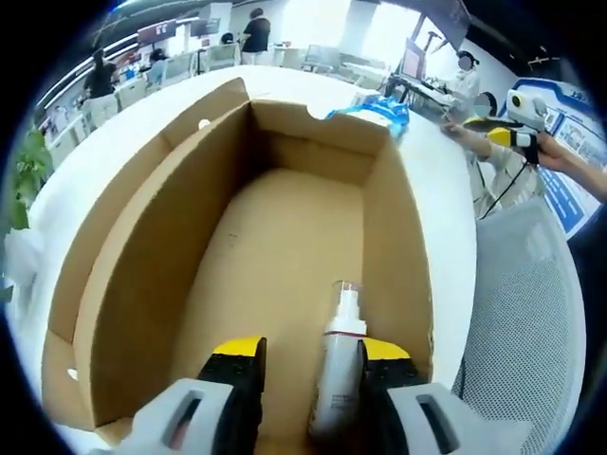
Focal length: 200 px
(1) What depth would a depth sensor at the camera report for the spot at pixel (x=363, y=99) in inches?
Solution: 13.6
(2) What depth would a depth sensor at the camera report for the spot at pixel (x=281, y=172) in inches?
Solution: 9.1
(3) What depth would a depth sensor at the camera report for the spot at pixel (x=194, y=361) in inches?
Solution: 4.6
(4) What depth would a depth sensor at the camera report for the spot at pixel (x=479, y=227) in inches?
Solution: 10.6
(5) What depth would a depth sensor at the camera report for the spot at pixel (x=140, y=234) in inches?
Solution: 3.2
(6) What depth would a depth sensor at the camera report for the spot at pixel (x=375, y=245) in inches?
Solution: 6.6
